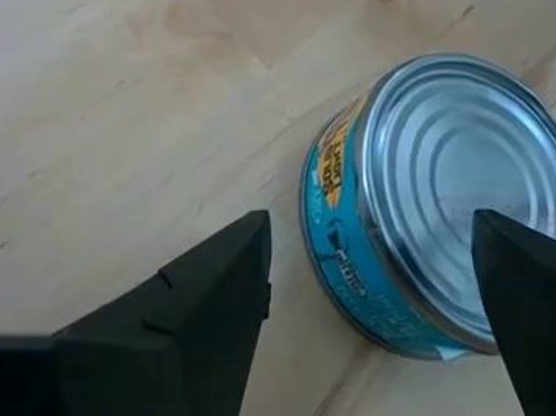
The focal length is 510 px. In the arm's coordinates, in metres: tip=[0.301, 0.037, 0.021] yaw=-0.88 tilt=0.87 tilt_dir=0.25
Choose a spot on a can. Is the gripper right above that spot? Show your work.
Can: pixel (452, 229)
Going straight down, the gripper lands at: (362, 234)
Offset right in the picture: about 0.023 m
Offset up in the picture: about 0.003 m
Picture right, in the arm's axes = (cos(yaw), sin(yaw)) = (cos(-0.88), sin(-0.88)) = (0.637, -0.771)
Picture up, in the arm's axes = (-sin(yaw), cos(yaw)) = (0.771, 0.637)
Move = offset right * picture right + offset up * picture up = 0.023 * (0.637, -0.771) + 0.003 * (0.771, 0.637) = (0.017, -0.016) m
New position = tip + move = (0.301, 0.037) + (0.017, -0.016) = (0.318, 0.021) m
Distance to move = sqrt(0.017^2 + (-0.016)^2) = 0.023 m
Lined up (within 0.02 m)? 0.023 >= 0.02, so no
